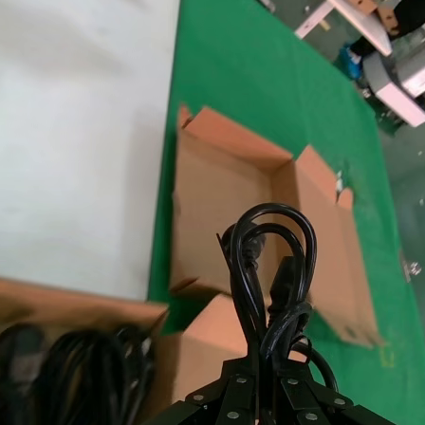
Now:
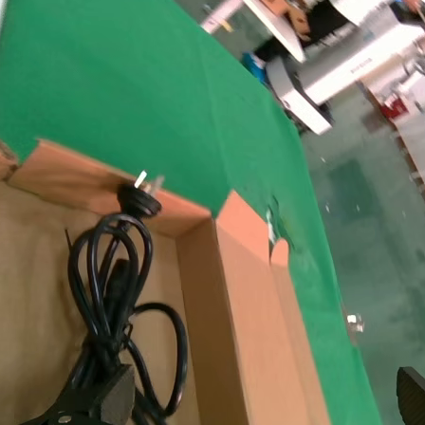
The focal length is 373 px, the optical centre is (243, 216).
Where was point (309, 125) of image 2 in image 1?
[406, 118]
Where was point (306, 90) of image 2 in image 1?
[404, 83]
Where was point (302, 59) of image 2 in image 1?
[390, 52]
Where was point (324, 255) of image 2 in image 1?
[388, 212]
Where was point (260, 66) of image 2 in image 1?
[356, 62]
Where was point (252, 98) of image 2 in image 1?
[335, 88]
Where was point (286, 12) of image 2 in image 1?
[376, 11]
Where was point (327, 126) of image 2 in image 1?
out of view
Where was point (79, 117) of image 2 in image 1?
[215, 98]
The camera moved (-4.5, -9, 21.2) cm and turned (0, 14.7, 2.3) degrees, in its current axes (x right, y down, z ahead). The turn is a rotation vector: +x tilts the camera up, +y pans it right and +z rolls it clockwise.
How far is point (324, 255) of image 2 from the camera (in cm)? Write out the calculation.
In image 1: (388, 212)
Lens distortion: small
Without the rotation = (388, 212) rotated by (0, -14.7, -2.3) degrees = (286, 209)
Parallax in y = 209 - 255 = -46 px
Pixels from centre = 209 - 216 = -7 px
Depth = (focal length × move down - pixels from centre × move ahead) / parallax = (373 × (-9) - (-7) × 21.2) / (-46) = (-3357 - (-148.4)) / (-46) = -3208.6 / (-46) = 69.8 cm
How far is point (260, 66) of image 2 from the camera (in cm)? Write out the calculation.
In image 1: (356, 62)
Lens distortion: small
Without the rotation = (356, 62) rotated by (0, -14.7, -2.3) degrees = (251, 66)
Parallax in x = 251 - 260 = -9 px, too small to triangulate
Estimated depth ≈ 280.7 cm
